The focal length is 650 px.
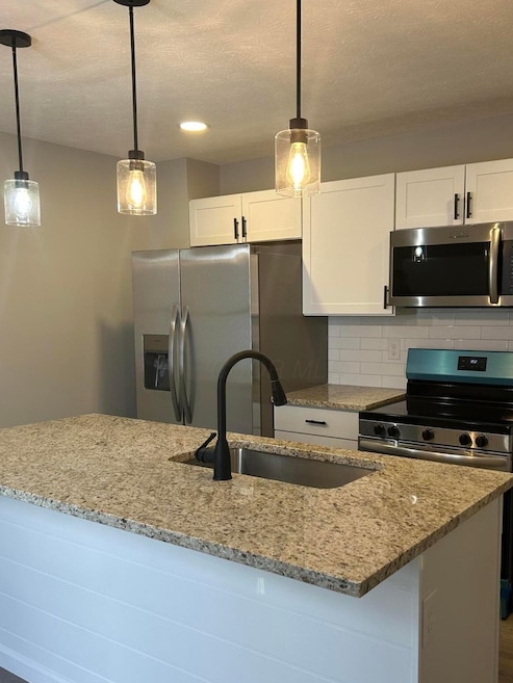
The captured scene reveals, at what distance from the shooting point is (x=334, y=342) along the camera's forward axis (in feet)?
13.7

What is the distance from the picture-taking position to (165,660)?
1.99 metres

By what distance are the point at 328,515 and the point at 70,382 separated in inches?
114

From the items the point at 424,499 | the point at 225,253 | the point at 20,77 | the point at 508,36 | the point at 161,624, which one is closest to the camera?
the point at 424,499

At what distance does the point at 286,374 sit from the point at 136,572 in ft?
6.22

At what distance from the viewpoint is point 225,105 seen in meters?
3.23

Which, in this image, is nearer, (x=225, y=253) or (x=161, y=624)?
(x=161, y=624)

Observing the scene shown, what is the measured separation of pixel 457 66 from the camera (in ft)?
8.78

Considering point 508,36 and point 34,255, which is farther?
point 34,255

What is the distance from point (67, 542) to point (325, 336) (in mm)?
2319

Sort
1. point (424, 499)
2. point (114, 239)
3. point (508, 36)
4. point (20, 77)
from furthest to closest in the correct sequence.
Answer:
1. point (114, 239)
2. point (20, 77)
3. point (508, 36)
4. point (424, 499)

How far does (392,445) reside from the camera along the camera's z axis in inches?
126

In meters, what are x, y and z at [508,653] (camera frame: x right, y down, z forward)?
(1.06, 1.31, 2.63)

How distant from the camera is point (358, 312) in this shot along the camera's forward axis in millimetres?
3689

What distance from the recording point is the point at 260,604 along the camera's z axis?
1751 mm

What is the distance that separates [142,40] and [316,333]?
6.86 feet

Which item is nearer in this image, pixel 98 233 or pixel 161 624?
pixel 161 624

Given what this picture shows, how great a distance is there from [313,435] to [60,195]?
2.13m

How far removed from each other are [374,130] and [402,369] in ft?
4.57

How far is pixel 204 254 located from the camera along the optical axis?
12.3 feet

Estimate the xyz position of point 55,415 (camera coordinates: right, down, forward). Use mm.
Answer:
(-1248, 462, 4047)

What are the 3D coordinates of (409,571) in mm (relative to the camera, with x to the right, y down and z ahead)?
(359, 540, 1483)

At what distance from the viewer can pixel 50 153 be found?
13.1ft
